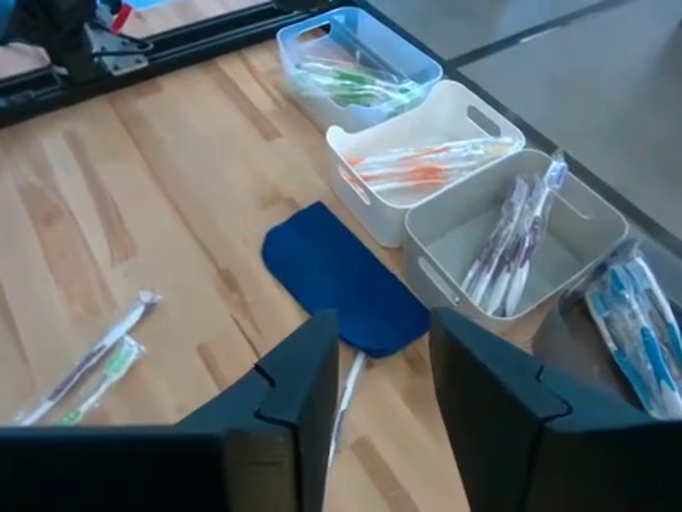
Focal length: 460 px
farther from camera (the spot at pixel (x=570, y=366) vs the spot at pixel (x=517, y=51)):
spot at pixel (x=517, y=51)
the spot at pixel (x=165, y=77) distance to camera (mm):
664
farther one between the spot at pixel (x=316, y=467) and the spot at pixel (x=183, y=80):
spot at pixel (x=183, y=80)
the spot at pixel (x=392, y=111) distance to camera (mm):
556
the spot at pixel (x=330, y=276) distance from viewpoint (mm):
485
